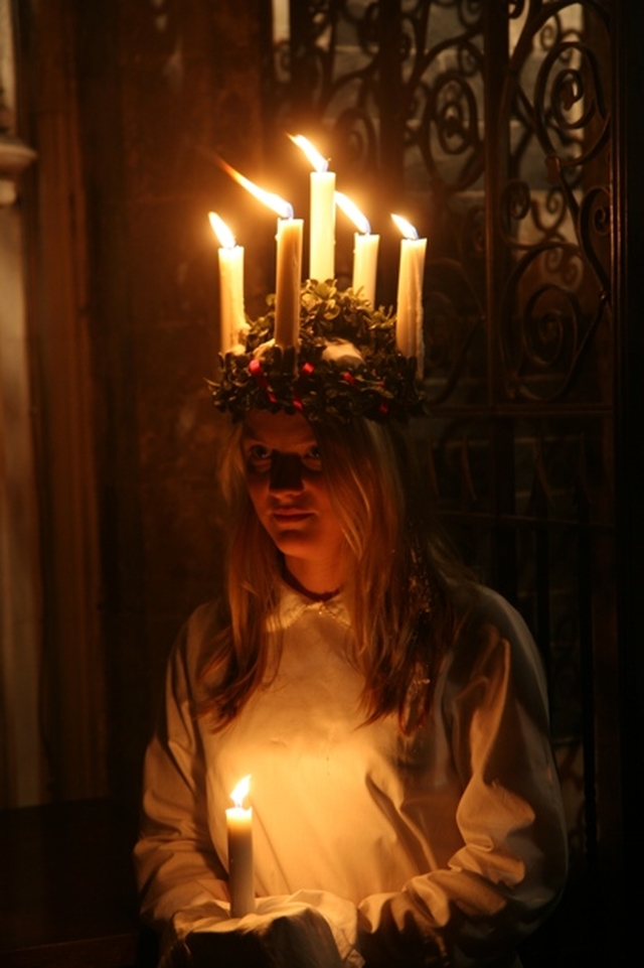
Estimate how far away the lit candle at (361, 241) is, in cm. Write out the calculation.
Endpoints: (349, 197), (371, 306)
Real size ≈ 19.4 cm
Apparent size = sqrt((371 - 349)^2 + (306 - 197)^2) = 111 px
Focal length ≈ 1440 px
Distance from the camera = focal length * real size / apparent size = 1440 * 19.4 / 111 = 251.7 cm
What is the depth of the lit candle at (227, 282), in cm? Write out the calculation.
Endpoints: (215, 213), (229, 351)
Real size ≈ 24.2 cm
Apparent size = sqrt((229 - 215)^2 + (351 - 213)^2) = 139 px
Distance from the camera = focal length * real size / apparent size = 1440 * 24.2 / 139 = 250.7 cm
